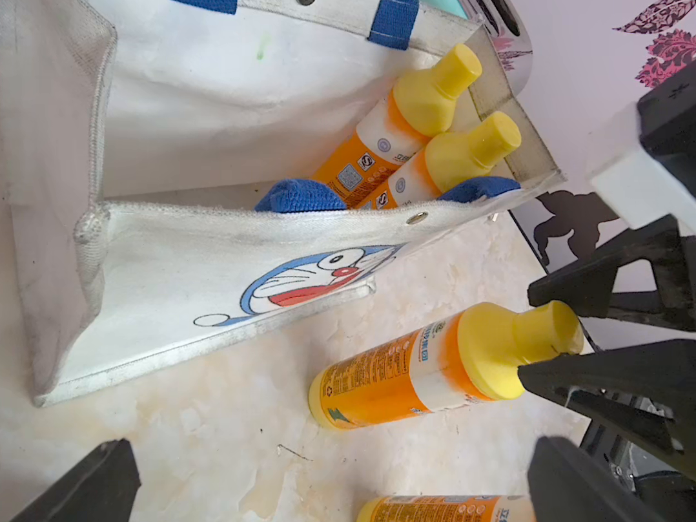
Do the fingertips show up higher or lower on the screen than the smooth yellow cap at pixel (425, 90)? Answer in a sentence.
In the picture, the fingertips appear lower than the smooth yellow cap at pixel (425, 90).
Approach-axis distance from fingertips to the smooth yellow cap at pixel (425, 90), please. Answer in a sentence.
For the fingertips to be even with the smooth yellow cap at pixel (425, 90), the arm must advance 26.5 cm.
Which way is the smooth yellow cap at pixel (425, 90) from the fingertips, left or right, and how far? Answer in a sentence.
Lining my fingers up with the smooth yellow cap at pixel (425, 90) takes a sideways move of 7.2 cm right.
